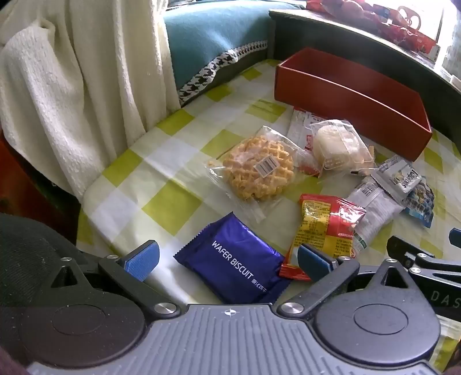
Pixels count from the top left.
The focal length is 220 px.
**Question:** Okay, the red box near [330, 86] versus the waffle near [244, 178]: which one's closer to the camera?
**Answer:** waffle

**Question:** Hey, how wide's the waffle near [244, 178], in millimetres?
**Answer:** 79

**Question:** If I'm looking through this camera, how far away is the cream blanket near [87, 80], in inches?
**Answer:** 8.0

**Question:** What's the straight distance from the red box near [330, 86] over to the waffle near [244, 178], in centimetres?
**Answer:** 21.2

